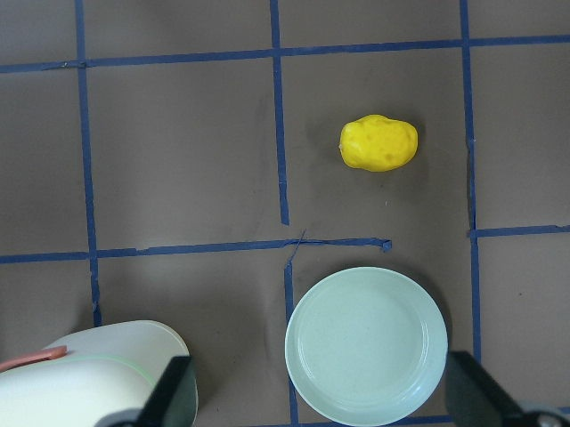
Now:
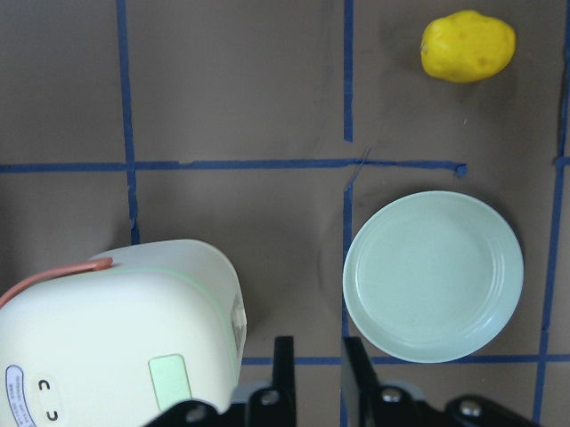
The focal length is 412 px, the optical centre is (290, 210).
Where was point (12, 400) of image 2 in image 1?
out of view
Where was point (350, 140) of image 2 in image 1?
[287, 224]
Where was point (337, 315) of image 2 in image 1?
[285, 384]
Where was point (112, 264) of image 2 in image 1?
[67, 352]
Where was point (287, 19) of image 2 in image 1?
[226, 124]
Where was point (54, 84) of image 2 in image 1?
[26, 185]
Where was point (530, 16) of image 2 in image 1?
[433, 113]
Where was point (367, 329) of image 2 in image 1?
[310, 397]
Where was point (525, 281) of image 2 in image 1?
[455, 344]
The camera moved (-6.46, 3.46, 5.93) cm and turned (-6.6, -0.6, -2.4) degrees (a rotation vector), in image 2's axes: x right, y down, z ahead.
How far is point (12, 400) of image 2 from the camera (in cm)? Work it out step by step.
Same point in image 1: out of view, so can't triangulate
Depth by eye ≈ 30.2 cm
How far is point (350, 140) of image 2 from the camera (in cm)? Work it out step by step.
Same point in image 1: (287, 224)
Lens distortion: small
Without the rotation = (287, 224) rotated by (6.6, 0.6, 2.4) degrees = (292, 176)
Disparity in x = 292 - 350 = -58 px
Pixels from centre = 292 - 290 = 2 px
Depth = (focal length * move right - pixels from centre * move ahead) / disparity = (412 * (-6.46) - 2 * 5.93) / (-58) = (-2661.52 - 11.86) / (-58) = -2673.38 / (-58) = 46.1 cm
